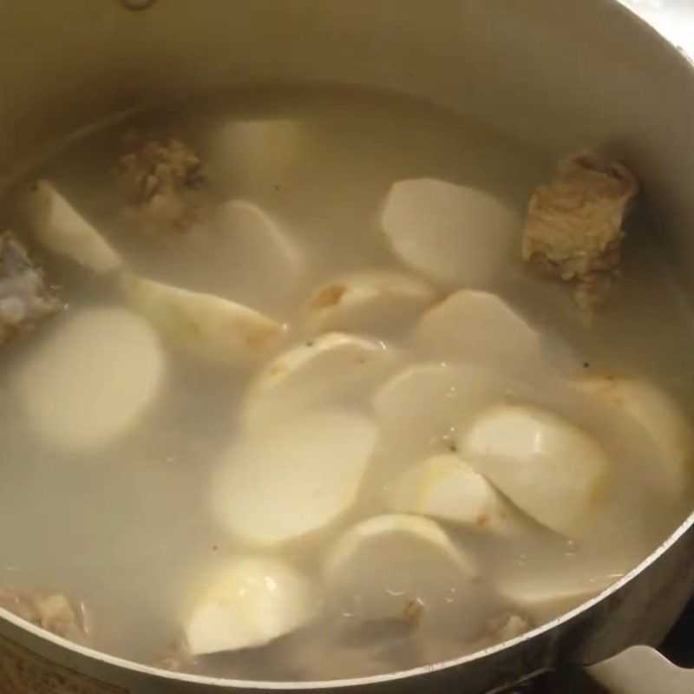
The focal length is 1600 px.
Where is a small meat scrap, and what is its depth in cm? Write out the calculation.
Pixel: (579, 225)
Edge pixels: (576, 302), (593, 154)
Size in pixels = √((593 − 576)² + (302 − 154)²) = 149 px
Actual size ≈ 5.5 cm
Distance from the camera = focal length × actual size / size in pixels = 1600 × 5.5 / 149 = 59.1 cm
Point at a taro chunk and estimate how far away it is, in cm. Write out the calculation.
Pixel: (406, 574)
Edge pixels: (328, 552), (493, 600)
Size in pixels = √((493 − 328)² + (600 − 552)²) = 172 px
Actual size ≈ 5.5 cm
Distance from the camera = focal length × actual size / size in pixels = 1600 × 5.5 / 172 = 51.2 cm
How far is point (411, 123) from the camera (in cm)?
66.3
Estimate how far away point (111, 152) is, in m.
0.66
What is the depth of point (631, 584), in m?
0.43
